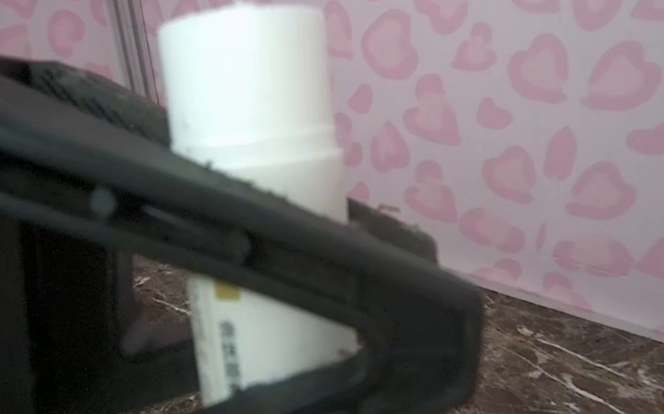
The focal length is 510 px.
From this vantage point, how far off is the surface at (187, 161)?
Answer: The distance between the lens and the surface at (187, 161) is 6.1 cm.
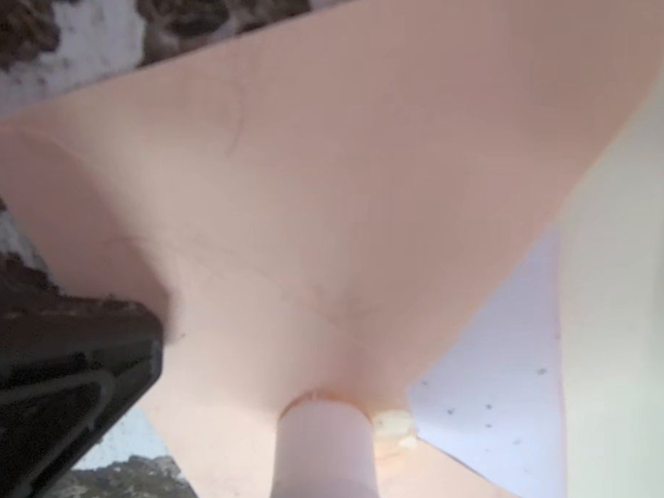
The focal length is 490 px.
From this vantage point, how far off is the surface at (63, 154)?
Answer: The distance between the lens and the surface at (63, 154) is 8.4 cm.
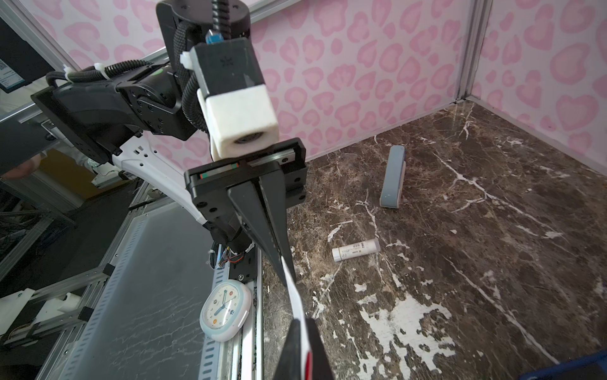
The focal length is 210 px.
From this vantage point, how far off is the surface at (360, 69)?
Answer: The distance between the lens and the surface at (360, 69) is 63.6 cm.
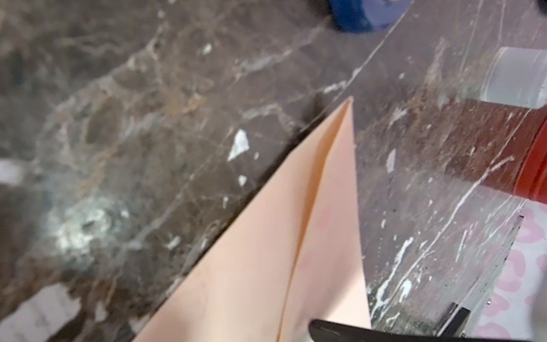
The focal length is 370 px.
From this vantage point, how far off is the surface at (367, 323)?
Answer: The distance between the lens and the surface at (367, 323) is 22.2 cm.
